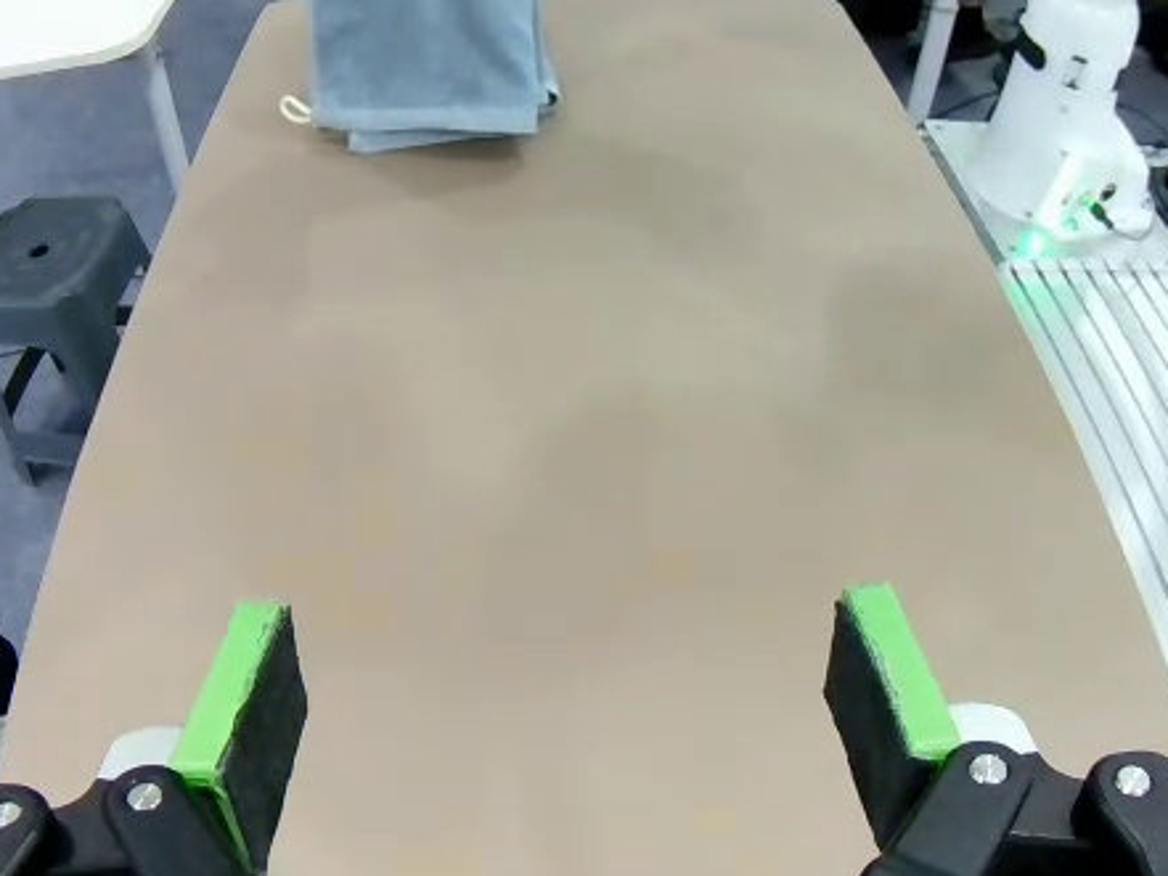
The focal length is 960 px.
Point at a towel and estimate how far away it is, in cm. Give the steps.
Pixel: (427, 27)
Endpoints: (312, 37), (539, 11)
Apparent span = sqrt((539 - 312)^2 + (37 - 11)^2) = 228 px
Actual span ≈ 17.1 cm
Distance = focal length * actual span / apparent span = 960 * 17.1 / 228 = 72.0 cm
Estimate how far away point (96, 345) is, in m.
1.365
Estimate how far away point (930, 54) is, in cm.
206.4
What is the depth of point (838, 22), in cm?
90.1
